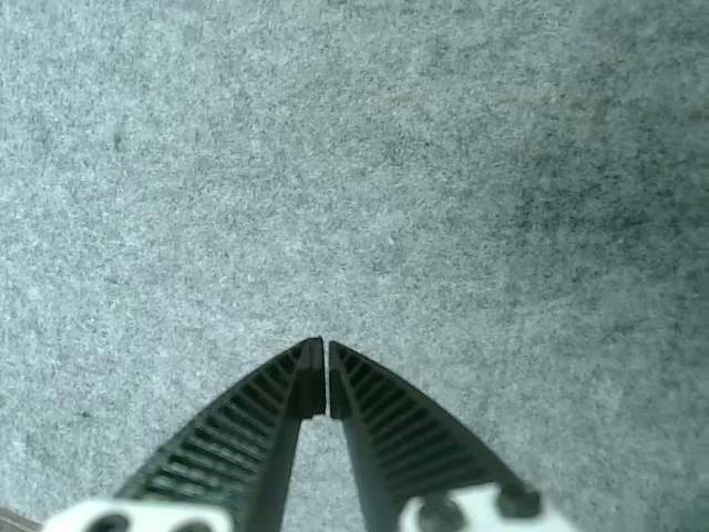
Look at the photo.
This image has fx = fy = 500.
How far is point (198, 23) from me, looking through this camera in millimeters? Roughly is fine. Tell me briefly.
The depth at point (198, 23) is 263 mm.
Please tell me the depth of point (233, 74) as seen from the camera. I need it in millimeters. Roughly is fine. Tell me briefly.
From the lens, point (233, 74) is about 259 mm away.
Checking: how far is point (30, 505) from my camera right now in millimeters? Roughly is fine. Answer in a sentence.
From the viewpoint of this photo, point (30, 505) is 302 mm away.
